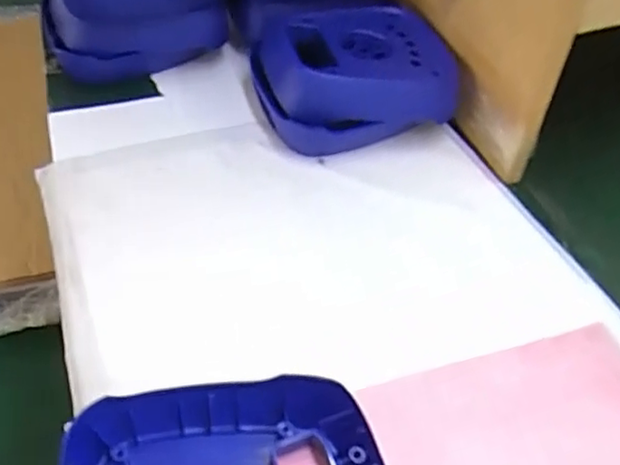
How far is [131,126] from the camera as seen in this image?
2.017 feet

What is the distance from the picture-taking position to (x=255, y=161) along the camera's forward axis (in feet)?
1.820

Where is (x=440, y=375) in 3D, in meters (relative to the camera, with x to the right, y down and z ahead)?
(0.089, 0.098, 0.429)

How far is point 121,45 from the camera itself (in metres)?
0.627

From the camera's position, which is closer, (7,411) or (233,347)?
(233,347)

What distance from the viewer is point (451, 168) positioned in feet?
1.960

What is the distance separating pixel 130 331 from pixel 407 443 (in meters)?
0.307

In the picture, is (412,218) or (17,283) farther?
(17,283)

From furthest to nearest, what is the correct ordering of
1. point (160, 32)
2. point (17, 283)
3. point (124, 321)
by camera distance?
point (17, 283)
point (160, 32)
point (124, 321)

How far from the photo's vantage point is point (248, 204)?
56.6 centimetres

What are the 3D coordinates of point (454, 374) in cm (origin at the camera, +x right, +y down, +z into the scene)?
(9.8, 9.7, 43.0)

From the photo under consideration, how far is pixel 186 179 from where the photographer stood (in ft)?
1.795

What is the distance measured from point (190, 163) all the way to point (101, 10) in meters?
0.187

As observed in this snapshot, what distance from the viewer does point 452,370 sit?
43.4 cm

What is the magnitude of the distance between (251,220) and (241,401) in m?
0.227

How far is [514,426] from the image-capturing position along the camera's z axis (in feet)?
1.332

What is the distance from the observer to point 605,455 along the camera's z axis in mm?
400

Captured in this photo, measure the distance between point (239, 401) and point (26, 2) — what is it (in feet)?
7.757

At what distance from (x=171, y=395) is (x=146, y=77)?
39.0 cm

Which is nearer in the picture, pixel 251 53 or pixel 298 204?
pixel 298 204

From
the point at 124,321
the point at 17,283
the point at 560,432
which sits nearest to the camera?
the point at 560,432

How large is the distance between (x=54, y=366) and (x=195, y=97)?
0.869 metres

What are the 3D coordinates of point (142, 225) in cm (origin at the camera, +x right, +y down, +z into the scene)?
(-15.1, -0.7, 55.4)
